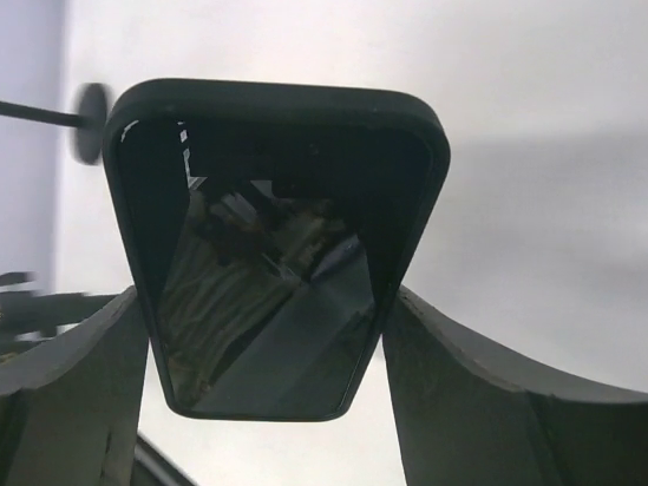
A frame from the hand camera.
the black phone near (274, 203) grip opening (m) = 0.07
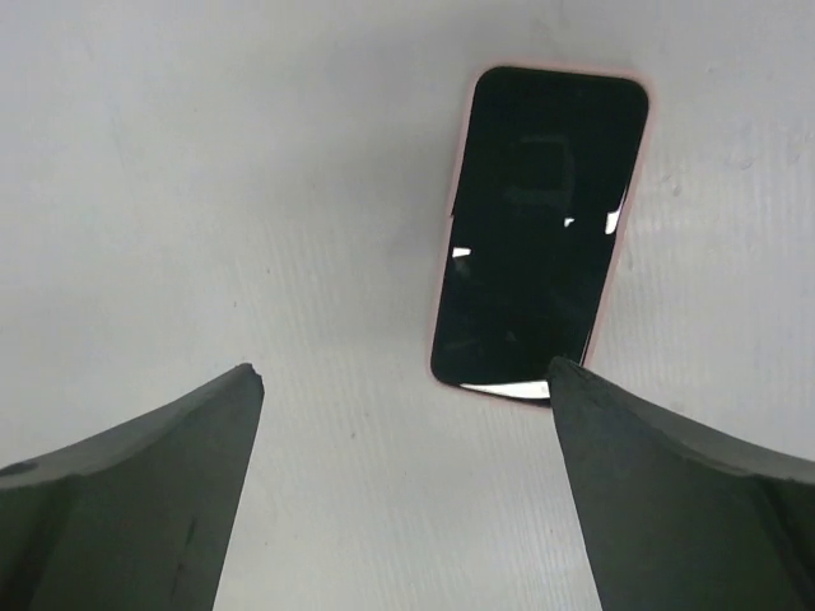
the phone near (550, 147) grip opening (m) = 0.08
